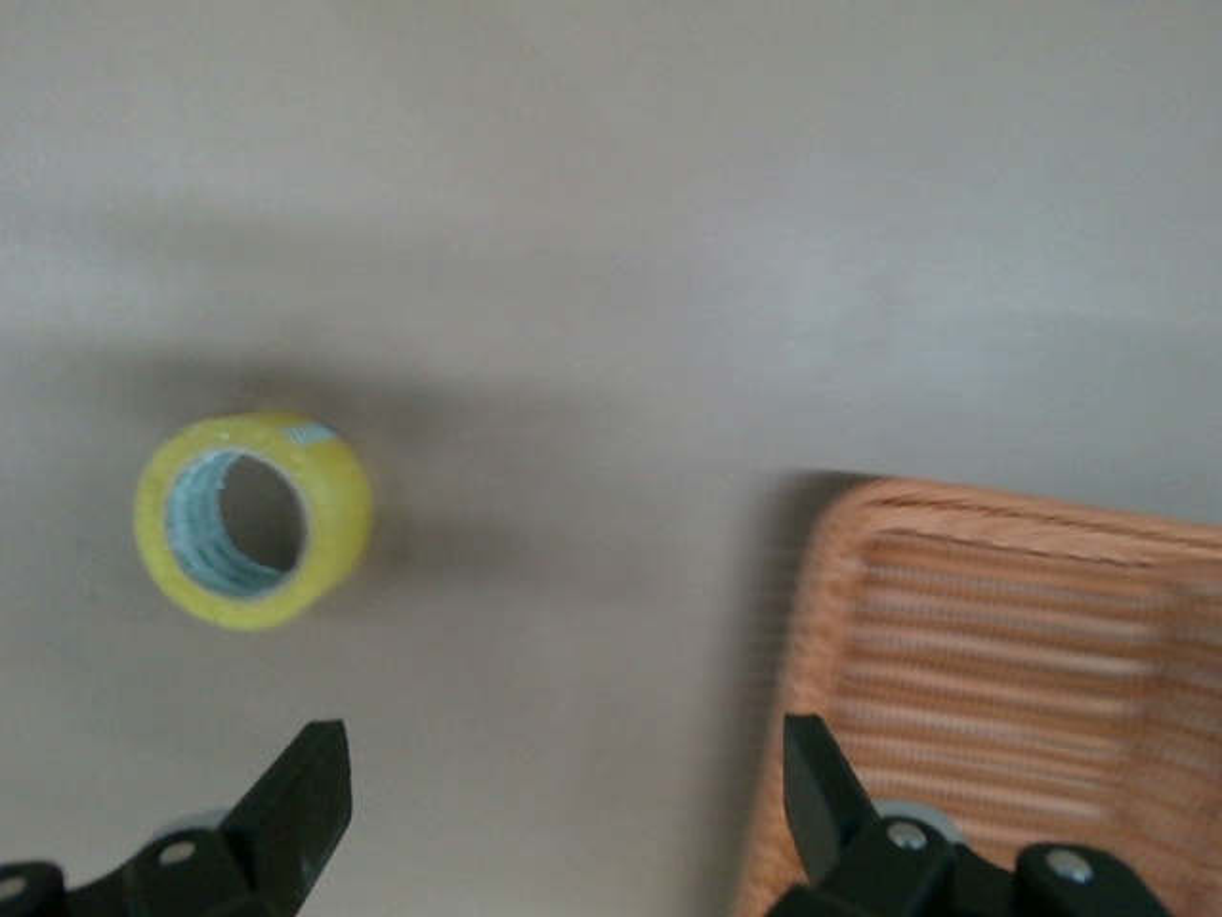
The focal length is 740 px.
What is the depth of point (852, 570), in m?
0.396
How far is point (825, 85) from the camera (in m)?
0.372
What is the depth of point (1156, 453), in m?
0.388
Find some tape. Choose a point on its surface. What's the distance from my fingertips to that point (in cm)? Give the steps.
Where the fingertips would meet: pixel (567, 730), depth: about 16.4 cm
Tape: pixel (197, 564), depth: about 38.3 cm
Forward = object depth - fingertip depth = 38.3 - 16.4 = 21.9 cm
Right of the fingertips: about -20.7 cm
Down from the fingertips: about -0.6 cm
Total distance = sqrt(forward^2 + right^2 + down^2) = sqrt(21.9^2 + (-20.7)^2 + (-0.6)^2) = 30.1 cm
